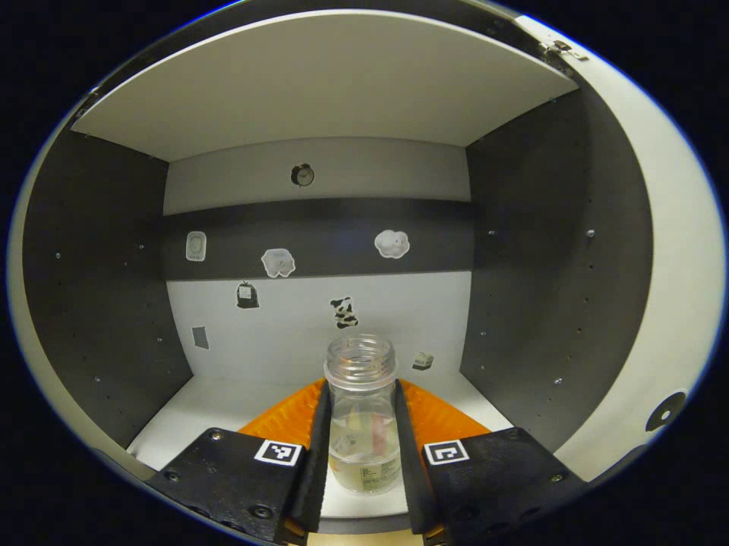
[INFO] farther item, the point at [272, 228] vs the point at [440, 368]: The point at [440, 368]
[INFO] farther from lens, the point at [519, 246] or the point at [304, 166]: The point at [304, 166]
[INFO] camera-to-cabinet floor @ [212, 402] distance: 26.8 centimetres
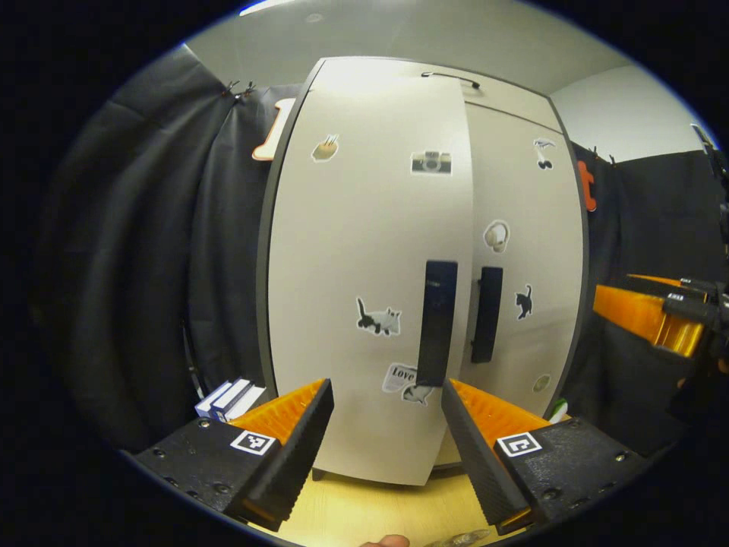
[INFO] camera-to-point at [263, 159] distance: 59.4 centimetres
